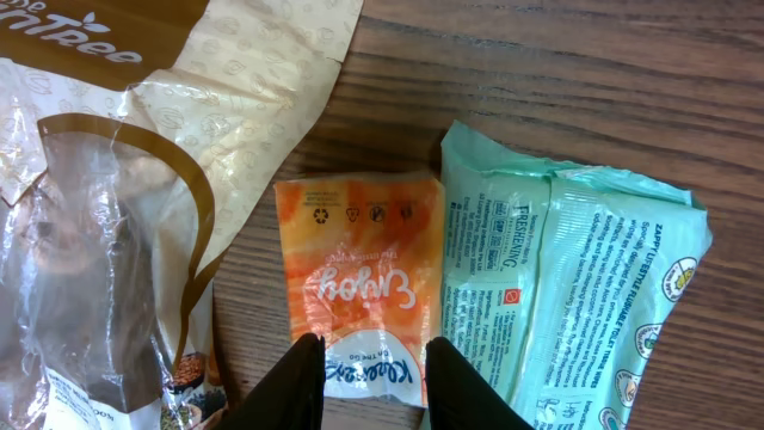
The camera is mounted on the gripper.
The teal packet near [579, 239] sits 6.3 centimeters from the gripper's fingertips.
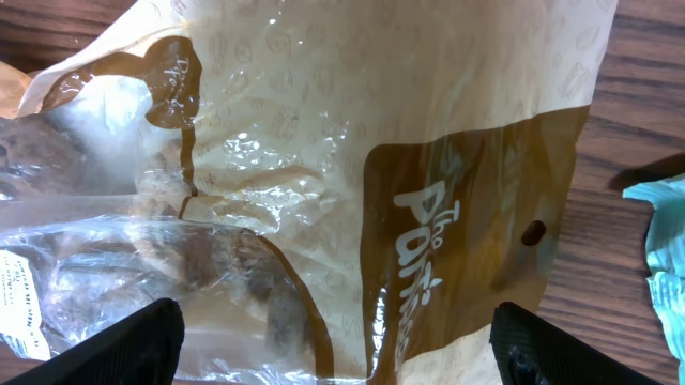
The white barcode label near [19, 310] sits 9.5 centimeters from the gripper's fingertips.
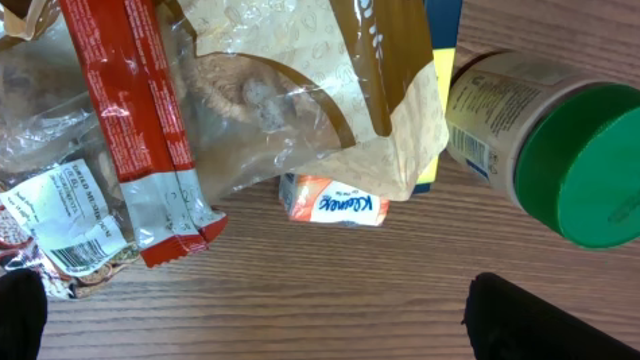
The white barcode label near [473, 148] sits 15.7 centimeters from the gripper's fingertips.
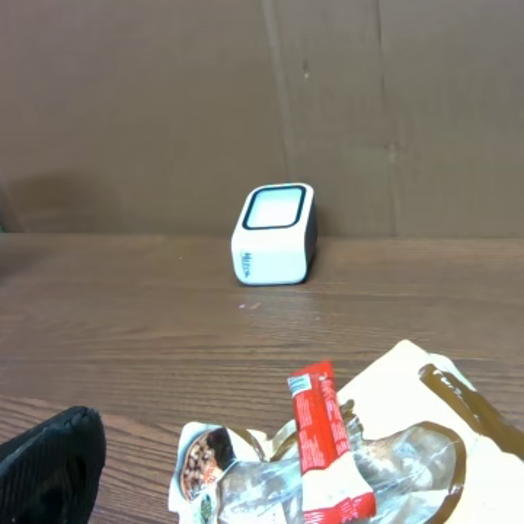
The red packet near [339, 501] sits 13.5 centimeters from the gripper's fingertips.
